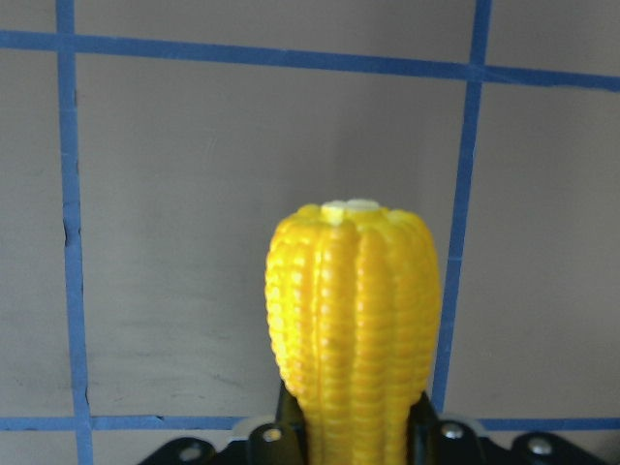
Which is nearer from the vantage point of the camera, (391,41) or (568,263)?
(391,41)

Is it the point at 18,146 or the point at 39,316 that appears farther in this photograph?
the point at 39,316

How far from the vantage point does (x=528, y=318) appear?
0.307 metres

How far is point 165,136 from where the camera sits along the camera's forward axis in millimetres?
266

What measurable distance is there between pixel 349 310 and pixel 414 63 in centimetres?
20.4

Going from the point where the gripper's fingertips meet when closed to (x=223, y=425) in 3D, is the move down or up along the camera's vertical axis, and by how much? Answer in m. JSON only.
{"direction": "down", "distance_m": 0.074}

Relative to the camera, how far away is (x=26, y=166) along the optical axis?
264 millimetres

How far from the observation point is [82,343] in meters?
0.287

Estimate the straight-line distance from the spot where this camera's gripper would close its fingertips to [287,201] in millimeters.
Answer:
145

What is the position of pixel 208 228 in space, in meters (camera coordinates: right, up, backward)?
(-0.066, 0.002, -0.279)

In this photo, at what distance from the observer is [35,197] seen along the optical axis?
0.879 ft

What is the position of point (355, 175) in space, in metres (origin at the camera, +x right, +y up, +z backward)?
(0.025, 0.035, -0.279)

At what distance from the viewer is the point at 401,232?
11.8cm

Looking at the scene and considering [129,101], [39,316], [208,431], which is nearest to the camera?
[129,101]

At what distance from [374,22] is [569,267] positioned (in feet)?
0.672

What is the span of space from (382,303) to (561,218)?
0.236 m

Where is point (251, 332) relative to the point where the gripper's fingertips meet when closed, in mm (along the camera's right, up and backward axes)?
(-53, -8, -134)

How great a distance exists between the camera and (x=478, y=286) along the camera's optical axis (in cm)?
30.0

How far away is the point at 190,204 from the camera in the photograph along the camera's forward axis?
276 mm

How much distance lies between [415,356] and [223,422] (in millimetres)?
228

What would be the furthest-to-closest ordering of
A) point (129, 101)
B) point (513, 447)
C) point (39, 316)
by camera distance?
point (39, 316), point (129, 101), point (513, 447)

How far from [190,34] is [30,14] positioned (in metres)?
0.088

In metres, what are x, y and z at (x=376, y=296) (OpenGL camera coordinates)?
(0.015, -0.016, -0.112)

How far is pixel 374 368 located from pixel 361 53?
206 millimetres

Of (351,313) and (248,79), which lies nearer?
(351,313)

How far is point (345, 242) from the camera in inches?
4.49

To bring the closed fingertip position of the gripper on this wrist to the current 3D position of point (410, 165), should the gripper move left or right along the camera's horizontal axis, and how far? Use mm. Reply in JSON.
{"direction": "right", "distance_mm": 48}
